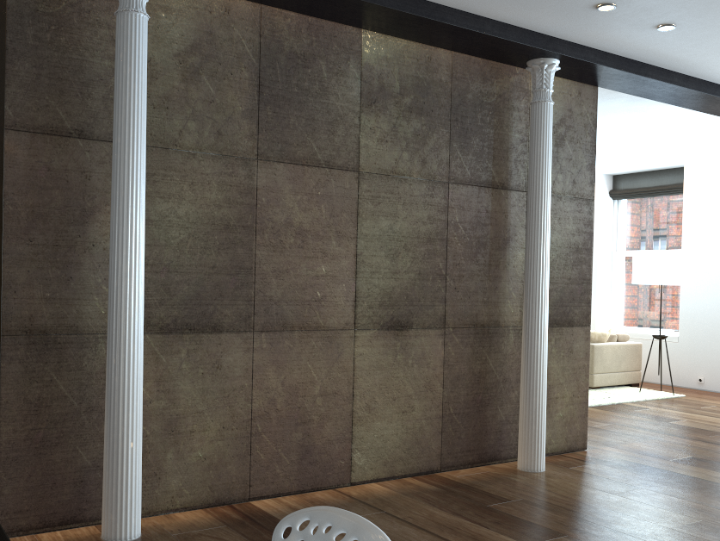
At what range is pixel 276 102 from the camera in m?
4.53

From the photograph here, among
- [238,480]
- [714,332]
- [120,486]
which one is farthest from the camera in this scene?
[714,332]

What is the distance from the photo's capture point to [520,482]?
5.06 metres

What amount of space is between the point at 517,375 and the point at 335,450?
5.42ft

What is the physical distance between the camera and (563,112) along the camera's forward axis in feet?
19.5

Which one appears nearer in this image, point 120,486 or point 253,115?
point 120,486

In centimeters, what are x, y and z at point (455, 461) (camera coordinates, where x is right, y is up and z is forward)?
(67, -134, 535)

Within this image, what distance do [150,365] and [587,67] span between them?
3730 mm

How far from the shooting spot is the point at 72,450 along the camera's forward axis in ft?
12.7

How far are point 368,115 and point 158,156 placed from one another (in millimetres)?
1437

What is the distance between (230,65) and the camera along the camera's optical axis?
14.3 feet

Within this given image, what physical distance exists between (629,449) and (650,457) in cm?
30

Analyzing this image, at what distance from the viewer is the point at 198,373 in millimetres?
4253

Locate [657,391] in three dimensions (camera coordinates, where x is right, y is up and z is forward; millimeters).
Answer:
(3739, -1521, 9651)

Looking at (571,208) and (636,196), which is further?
(636,196)

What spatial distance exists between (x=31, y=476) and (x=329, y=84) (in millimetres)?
2801

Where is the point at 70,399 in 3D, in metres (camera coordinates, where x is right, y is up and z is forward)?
(-1.49, -0.66, 3.86)

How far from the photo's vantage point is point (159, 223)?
412 centimetres

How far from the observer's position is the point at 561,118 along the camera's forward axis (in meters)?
5.94

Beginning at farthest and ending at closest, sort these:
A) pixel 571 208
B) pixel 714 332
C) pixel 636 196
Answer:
pixel 636 196, pixel 714 332, pixel 571 208

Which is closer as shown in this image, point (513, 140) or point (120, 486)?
point (120, 486)

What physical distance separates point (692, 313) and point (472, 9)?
691cm

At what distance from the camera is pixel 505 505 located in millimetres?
4531
